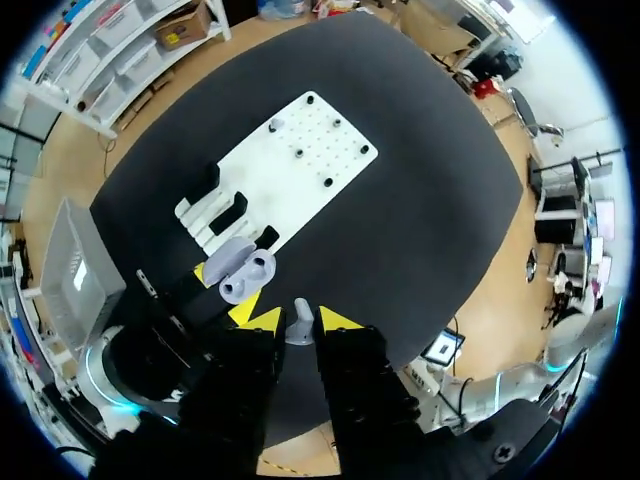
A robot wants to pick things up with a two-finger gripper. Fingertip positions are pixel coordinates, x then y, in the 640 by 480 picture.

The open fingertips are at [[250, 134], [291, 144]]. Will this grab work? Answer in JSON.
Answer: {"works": false, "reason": "slips"}

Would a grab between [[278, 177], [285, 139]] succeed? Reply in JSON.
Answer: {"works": false, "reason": "misses"}

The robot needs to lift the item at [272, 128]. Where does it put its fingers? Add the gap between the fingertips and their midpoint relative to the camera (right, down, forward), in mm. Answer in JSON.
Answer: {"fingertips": [[264, 118], [288, 139]], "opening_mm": 53, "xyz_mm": [-46, -156, 286]}

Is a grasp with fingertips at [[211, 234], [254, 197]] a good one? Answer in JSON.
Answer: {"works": true}

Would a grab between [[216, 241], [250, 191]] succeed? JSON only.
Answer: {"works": true}

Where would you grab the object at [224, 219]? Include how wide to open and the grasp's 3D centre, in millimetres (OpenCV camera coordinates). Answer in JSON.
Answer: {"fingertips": [[222, 205], [242, 227]], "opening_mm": 43, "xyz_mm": [-104, -24, 281]}

